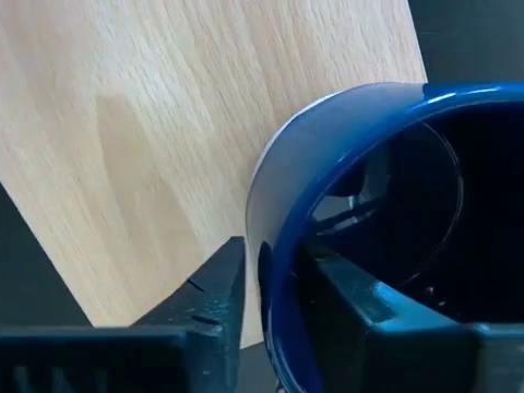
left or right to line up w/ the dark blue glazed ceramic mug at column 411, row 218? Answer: right
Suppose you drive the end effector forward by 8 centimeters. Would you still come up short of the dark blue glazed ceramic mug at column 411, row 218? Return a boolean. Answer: false
